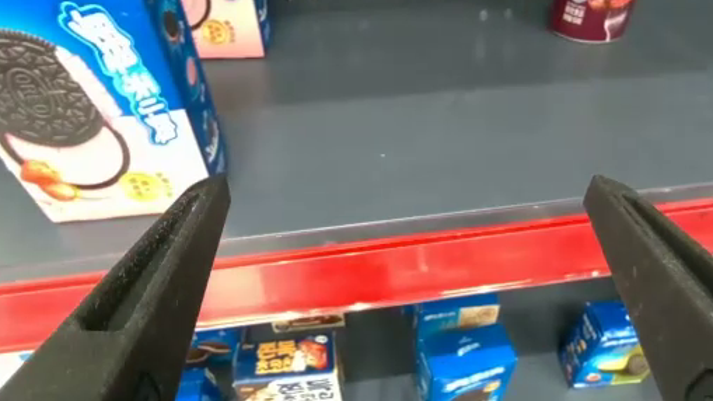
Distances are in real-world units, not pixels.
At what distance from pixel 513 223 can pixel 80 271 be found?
23.3cm

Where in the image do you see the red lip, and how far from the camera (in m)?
(483, 246), 0.251 m

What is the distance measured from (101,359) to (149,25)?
155mm

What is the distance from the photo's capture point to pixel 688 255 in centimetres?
9.1

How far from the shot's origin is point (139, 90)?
20.6 cm

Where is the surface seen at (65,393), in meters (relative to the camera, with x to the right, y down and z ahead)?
(-0.042, 0.028, 0.067)

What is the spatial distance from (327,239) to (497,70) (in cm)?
20.5

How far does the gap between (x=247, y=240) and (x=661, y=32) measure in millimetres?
396

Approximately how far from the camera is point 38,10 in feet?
0.588

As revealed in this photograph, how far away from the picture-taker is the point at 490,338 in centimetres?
49.3

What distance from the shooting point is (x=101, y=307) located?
0.268 feet

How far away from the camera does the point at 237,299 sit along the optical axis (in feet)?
0.811

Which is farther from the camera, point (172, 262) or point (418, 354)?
point (418, 354)

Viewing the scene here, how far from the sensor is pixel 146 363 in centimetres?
7.9

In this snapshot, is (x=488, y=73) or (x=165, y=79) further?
(x=488, y=73)

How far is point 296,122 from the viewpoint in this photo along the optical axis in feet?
1.033

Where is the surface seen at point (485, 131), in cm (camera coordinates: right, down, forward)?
(8.6, -4.6, 30.3)

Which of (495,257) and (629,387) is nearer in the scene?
(495,257)
